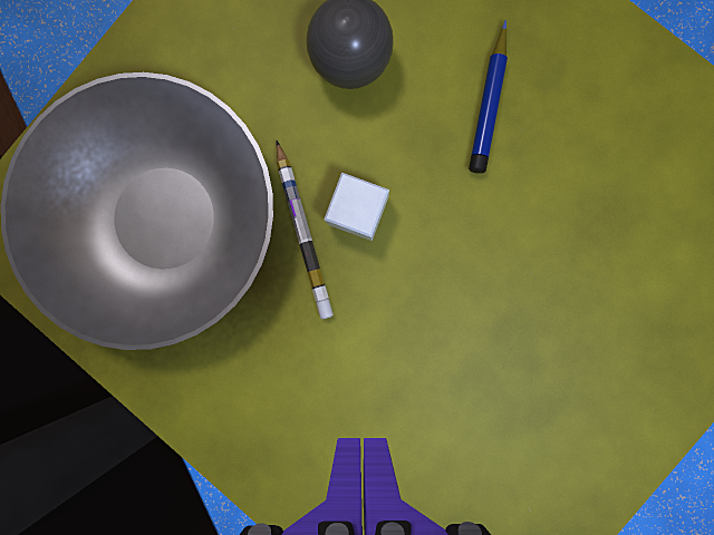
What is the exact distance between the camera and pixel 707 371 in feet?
1.063

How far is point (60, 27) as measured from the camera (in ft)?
1.156

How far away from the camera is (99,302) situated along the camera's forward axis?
0.324 metres

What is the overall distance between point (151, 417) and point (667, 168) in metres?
0.401

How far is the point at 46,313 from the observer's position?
301 mm

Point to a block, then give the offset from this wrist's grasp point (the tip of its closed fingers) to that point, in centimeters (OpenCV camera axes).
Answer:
(357, 206), offset (-0.1, -9.2, 18.0)

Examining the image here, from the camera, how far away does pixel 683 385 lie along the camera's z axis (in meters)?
0.325

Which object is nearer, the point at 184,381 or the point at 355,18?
the point at 355,18

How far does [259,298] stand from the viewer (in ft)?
1.114

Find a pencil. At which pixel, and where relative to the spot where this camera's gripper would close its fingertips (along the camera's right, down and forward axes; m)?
(304, 234), offset (-0.038, -0.076, 0.205)

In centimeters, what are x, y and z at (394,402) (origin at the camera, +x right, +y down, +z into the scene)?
(2.6, 9.4, 33.3)

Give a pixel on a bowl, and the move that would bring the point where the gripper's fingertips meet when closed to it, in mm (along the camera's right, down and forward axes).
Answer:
(136, 211), offset (-159, -93, 216)

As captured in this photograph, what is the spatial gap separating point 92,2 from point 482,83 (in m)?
0.291

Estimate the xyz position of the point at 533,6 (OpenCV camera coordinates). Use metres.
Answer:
(0.124, -0.184, 0.336)

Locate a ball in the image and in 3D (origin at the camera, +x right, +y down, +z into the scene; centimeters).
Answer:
(349, 42), at (-0.4, -13.5, 28.7)

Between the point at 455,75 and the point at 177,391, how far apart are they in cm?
29.9

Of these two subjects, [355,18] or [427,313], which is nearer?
[355,18]

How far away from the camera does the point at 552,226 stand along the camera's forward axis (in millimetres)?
331

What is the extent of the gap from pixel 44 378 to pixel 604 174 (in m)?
0.761

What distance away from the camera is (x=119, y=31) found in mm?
350

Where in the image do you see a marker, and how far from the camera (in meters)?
[489, 105], 0.324 meters
